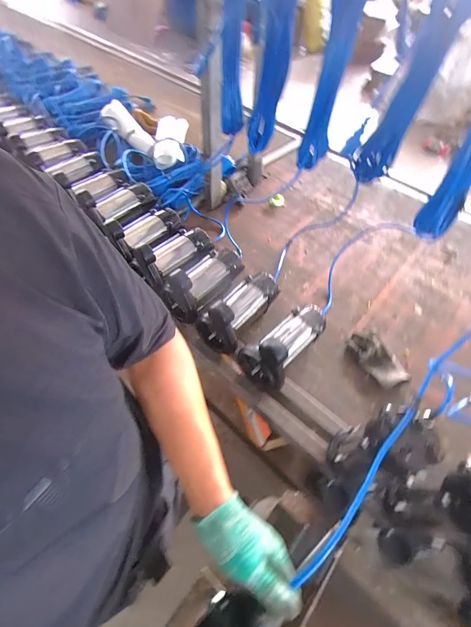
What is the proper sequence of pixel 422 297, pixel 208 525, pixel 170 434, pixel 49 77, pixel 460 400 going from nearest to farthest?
1. pixel 208 525
2. pixel 170 434
3. pixel 460 400
4. pixel 422 297
5. pixel 49 77

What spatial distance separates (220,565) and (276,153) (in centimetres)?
132.8

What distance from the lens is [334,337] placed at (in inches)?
31.00

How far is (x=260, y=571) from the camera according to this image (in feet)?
1.05

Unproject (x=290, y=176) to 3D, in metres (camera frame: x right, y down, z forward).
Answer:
(0.210, -0.522, 1.127)

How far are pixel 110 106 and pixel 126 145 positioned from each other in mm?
206

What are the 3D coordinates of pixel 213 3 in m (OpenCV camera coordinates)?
(-0.047, -0.657, 0.627)

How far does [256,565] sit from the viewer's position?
31.9 centimetres

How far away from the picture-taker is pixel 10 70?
1480 mm

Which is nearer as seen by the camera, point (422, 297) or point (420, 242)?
point (422, 297)

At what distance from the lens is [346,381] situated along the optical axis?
722 millimetres

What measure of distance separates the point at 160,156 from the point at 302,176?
21.26 inches

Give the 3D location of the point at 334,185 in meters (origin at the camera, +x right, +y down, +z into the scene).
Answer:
(0.389, -0.503, 1.157)

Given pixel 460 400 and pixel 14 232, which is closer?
pixel 14 232

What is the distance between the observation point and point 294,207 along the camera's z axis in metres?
1.11

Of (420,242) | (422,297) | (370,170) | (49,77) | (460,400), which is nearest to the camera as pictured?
(460,400)

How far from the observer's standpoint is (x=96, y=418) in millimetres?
244

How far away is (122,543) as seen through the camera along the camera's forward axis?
0.33m

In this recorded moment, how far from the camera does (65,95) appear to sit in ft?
4.24

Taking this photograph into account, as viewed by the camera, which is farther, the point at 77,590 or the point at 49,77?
the point at 49,77

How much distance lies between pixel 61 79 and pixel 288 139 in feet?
3.63

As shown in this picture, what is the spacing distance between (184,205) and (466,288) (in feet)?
3.13

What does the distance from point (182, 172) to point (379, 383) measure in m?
0.92
